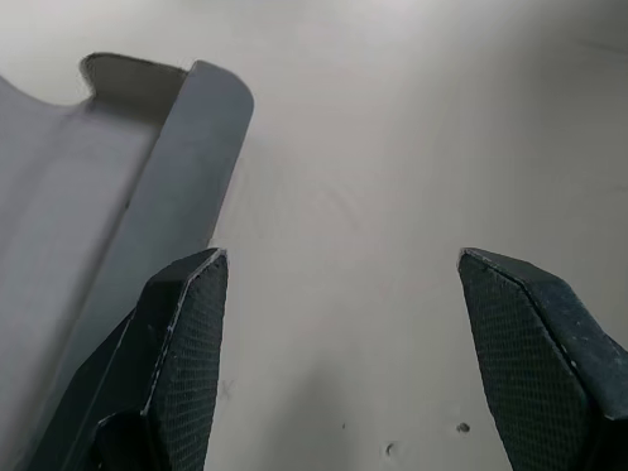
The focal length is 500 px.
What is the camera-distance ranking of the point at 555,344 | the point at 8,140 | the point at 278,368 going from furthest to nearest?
the point at 8,140
the point at 278,368
the point at 555,344

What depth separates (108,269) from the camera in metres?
0.118

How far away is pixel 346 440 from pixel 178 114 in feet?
0.323

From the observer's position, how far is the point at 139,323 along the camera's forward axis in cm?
7.0

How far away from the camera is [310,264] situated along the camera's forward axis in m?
0.147

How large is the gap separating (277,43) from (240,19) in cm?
2.4

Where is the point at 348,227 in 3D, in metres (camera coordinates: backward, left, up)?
(-0.154, -0.010, 0.002)

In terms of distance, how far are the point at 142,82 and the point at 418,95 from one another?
0.324ft

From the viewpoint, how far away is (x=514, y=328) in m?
0.078

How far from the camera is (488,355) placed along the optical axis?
9.2 cm

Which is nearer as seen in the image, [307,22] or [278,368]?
[278,368]

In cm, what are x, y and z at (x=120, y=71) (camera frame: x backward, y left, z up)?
(-16.1, 6.4, 5.5)

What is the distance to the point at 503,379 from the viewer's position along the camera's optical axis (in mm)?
84

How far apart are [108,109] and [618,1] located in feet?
0.721

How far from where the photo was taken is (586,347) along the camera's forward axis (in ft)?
0.215

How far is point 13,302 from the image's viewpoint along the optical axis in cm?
13.9

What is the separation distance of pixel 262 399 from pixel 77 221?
82mm

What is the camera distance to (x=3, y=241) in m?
0.150

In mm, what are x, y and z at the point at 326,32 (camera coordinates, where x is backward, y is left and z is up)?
(-205, -5, 85)

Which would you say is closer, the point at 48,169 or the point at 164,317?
the point at 164,317

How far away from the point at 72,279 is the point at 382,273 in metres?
0.090

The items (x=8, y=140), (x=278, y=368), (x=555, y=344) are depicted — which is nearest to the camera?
(x=555, y=344)

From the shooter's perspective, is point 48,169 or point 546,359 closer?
point 546,359
